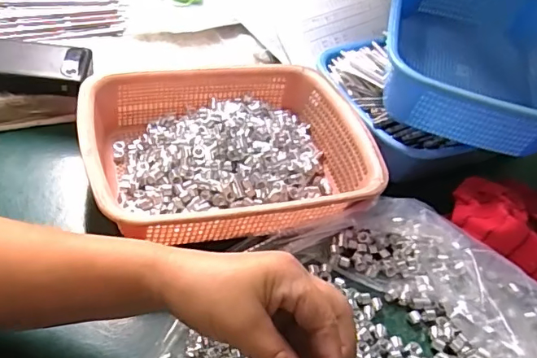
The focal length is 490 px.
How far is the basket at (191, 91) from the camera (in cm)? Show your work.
Edge pixels: (85, 173), (376, 146)
Real span ~ 31.2 cm
Apparent span = sqrt((376 - 85)**2 + (173 - 146)**2) = 292 px
Distance = focal length * real span / apparent span = 490 * 31.2 / 292 = 52.4 cm
